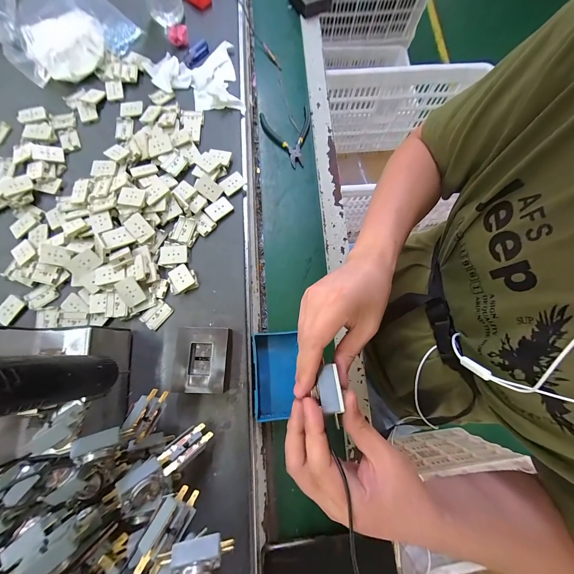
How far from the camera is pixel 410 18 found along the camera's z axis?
3.478 feet

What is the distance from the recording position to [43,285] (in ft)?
1.186

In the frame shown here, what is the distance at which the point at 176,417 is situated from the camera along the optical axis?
1.087 feet

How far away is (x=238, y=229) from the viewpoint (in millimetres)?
399

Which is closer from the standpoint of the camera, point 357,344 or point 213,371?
point 357,344

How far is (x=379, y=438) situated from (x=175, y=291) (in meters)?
0.302

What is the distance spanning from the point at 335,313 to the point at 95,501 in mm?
302

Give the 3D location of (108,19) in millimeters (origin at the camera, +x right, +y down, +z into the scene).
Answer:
(-320, -481, 458)

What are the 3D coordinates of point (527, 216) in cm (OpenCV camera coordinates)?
(19.5, -5.8, 20.7)

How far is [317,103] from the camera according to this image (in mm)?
477

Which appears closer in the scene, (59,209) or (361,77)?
(59,209)

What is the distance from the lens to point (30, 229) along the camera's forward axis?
1.229 feet

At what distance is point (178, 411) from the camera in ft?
1.096

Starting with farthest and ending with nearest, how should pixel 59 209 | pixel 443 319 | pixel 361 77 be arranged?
pixel 361 77
pixel 59 209
pixel 443 319

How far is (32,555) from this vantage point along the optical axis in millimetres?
199

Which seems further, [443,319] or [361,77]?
[361,77]

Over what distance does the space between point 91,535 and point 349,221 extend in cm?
76.9

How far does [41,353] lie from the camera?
268mm

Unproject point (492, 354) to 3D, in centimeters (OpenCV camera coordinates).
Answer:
(19.7, 6.5, 24.4)

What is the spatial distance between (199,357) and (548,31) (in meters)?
0.449

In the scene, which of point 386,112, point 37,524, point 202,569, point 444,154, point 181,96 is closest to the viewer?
point 202,569

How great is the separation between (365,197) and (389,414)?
499 mm

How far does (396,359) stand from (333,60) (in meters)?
1.297
